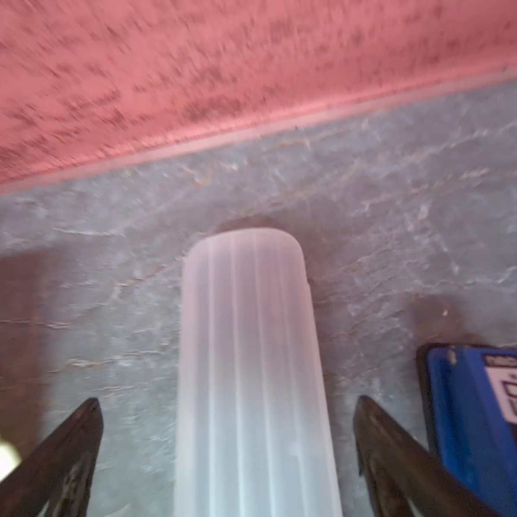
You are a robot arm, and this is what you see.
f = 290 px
Increasing the gripper's distance from the blue case located at (504, 425) requires a lateral move to the left.
The translucent white case located at (244, 358) lies, in relation to the blue case located at (504, 425), on the left side of it in the image.
Pushing the blue case located at (504, 425) to the translucent white case located at (244, 358) moves it, in depth from the camera, farther
